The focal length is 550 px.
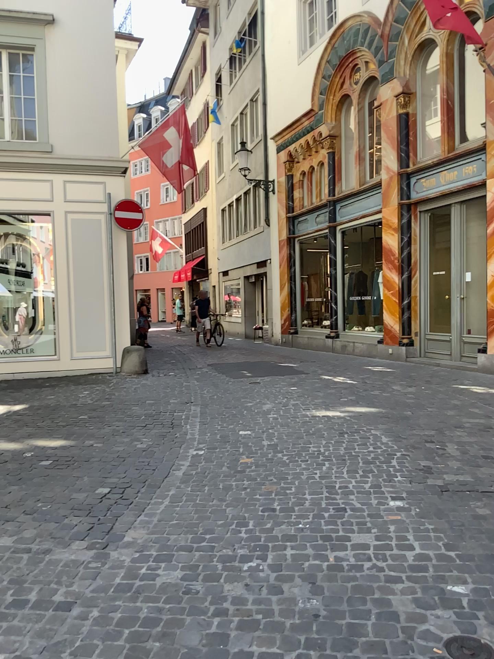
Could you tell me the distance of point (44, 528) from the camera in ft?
10.7

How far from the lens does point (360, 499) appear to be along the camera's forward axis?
350 cm

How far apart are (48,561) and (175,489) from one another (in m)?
1.18

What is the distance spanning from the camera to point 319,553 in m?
2.79

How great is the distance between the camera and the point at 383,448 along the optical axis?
4586 mm

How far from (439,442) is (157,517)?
8.39 feet

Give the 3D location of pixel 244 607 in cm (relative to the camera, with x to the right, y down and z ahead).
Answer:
(-2, 120, 234)

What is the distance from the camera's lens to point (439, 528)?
305 centimetres

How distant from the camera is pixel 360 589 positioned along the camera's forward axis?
2447 mm

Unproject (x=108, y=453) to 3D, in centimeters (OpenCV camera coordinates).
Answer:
(-121, 108, 472)

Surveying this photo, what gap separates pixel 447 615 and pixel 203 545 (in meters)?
1.27

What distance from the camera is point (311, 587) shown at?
2480mm

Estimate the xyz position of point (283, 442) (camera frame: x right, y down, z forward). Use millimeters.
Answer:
(312, 1025, 4875)

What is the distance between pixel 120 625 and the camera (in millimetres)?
2266

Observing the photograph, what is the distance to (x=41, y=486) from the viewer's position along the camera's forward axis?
13.0 ft
